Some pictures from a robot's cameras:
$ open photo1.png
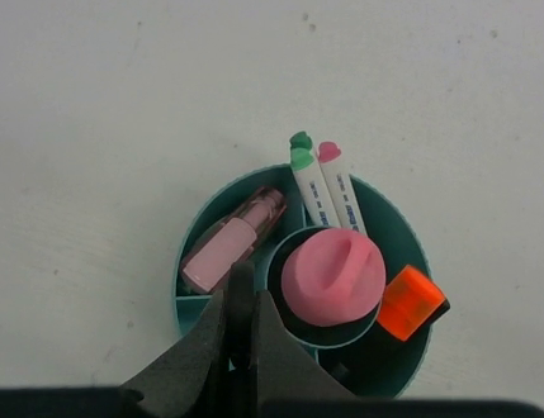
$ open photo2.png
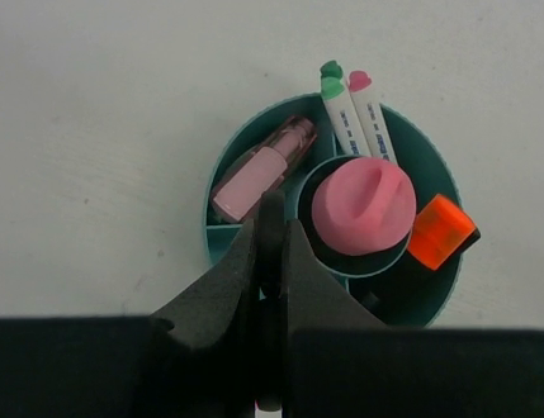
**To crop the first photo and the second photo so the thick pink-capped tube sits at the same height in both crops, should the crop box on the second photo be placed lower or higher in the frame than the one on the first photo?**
Higher

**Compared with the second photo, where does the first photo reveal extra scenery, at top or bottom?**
Top

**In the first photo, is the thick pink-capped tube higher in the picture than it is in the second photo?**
No

